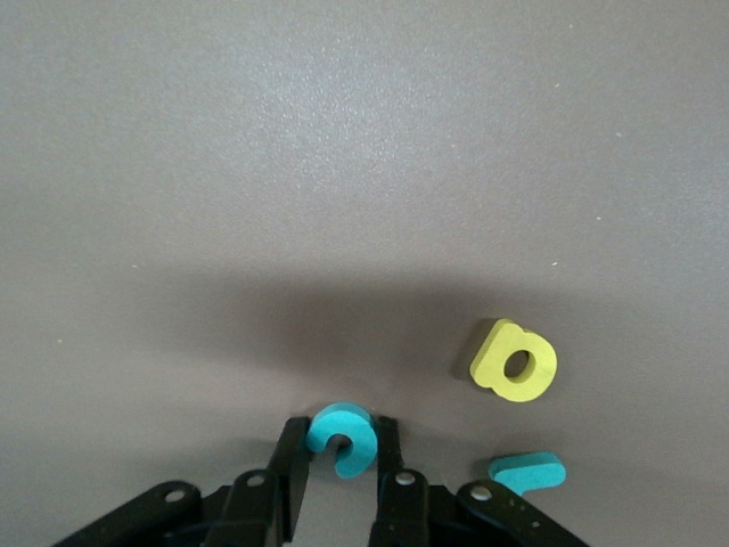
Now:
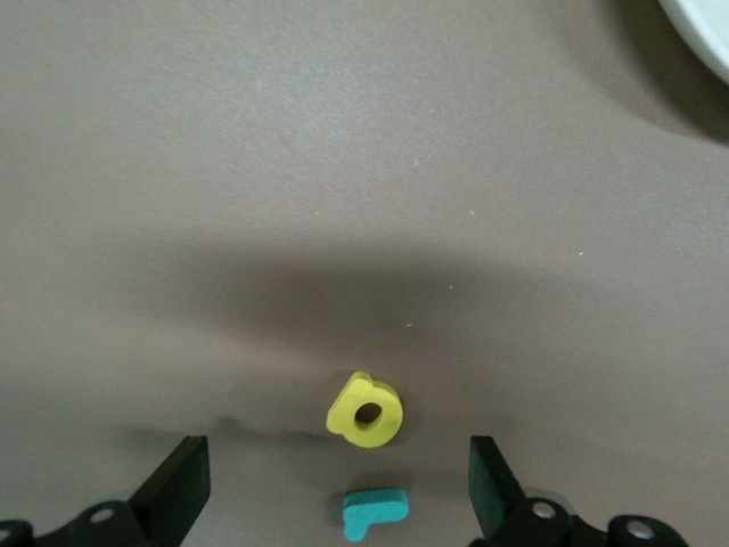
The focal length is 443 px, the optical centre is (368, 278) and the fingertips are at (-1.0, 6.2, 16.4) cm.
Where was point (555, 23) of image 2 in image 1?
out of view
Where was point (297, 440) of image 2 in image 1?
[435, 403]
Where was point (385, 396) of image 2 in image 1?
[538, 341]
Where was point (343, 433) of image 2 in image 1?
[492, 387]
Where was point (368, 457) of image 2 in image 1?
[516, 416]
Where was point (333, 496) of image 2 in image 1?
[476, 463]
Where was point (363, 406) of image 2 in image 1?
[513, 354]
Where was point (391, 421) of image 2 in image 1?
[545, 369]
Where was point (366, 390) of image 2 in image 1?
[516, 336]
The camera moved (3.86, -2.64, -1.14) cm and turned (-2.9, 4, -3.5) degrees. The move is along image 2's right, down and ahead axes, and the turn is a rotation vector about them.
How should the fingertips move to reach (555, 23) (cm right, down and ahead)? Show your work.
In image 1: out of view, so can't triangulate
Depth by eye ≈ 14.7 cm
Right of the camera ≈ 6.3 cm
Down from the camera ≈ -8.6 cm
Offset = (right, down, depth) - fingertips = (6.3, -8.6, 14.7) - (-1.0, 6.2, 16.4) = (7.3, -14.8, -1.7) cm
Between the fingers? no
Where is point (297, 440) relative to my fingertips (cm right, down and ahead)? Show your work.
In image 1: (435, 403)
Lens distortion: small
Without the rotation = (435, 403) rotated by (2.9, -4, 3.5) degrees = (396, 381)
Disparity in x = 396 - 297 = 99 px
Pixels from centre = 396 - 368 = 28 px
Depth = (focal length * move right - pixels from centre * move ahead) / disparity = (443 * 3.86 - 28 * (-1.14)) / 99 = (1709.98 - (-31.92)) / 99 = 1741.9 / 99 = 17.6 cm
Right of the camera = (x - centre x) * depth / focal length = (297 - 368) * 17.6 / 443 = -2.8 cm
Down from the camera = (y - centre y) * depth / focal length = (440 - 278) * 17.6 / 443 = 6.4 cm
Offset = (right, down, depth) - fingertips = (-2.8, 6.4, 17.6) - (-1.0, 6.2, 16.4) = (-1.8, 0.2, 1.2) cm
Between the fingers? maybe
